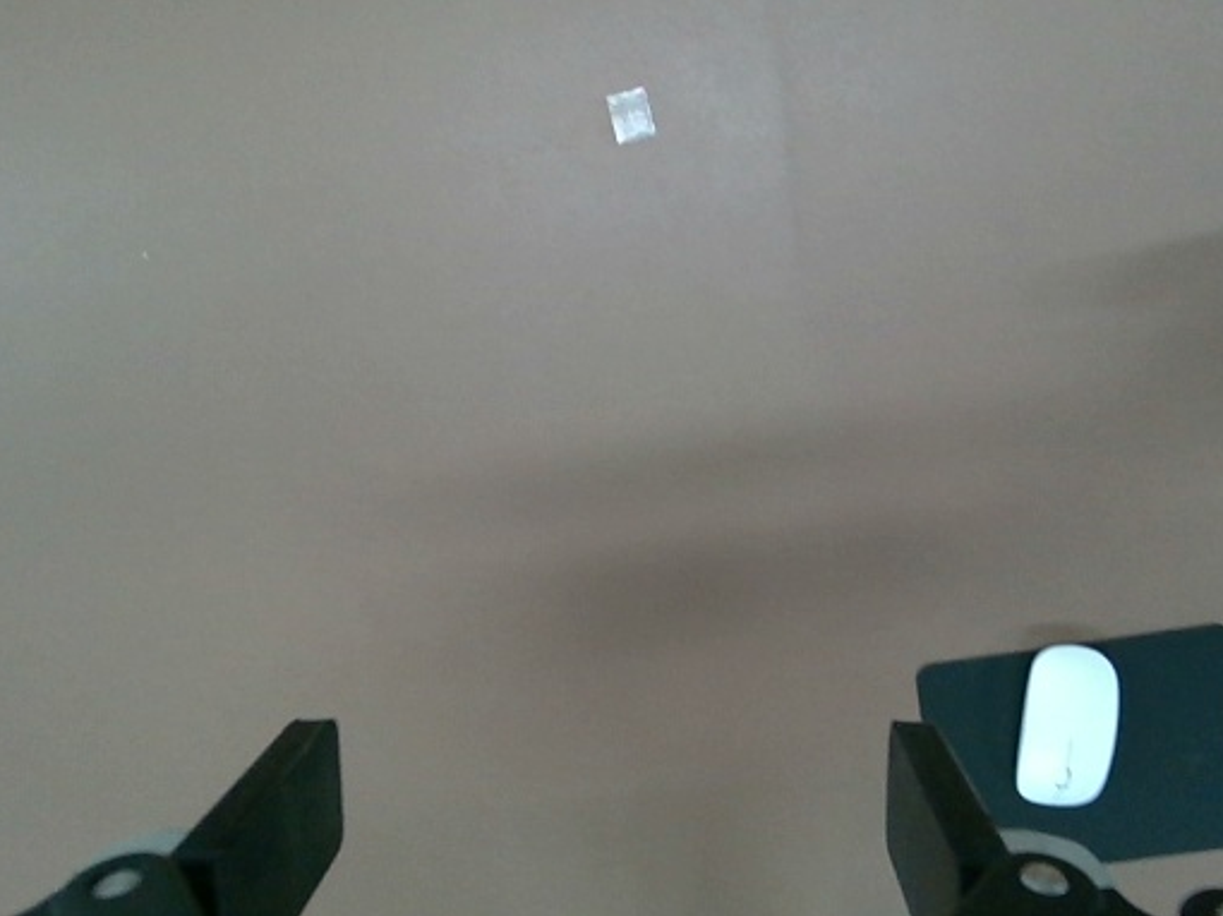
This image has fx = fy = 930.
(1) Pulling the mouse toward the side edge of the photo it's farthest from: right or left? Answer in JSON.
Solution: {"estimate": "left"}
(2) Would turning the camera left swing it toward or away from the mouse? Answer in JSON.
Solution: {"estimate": "away from"}
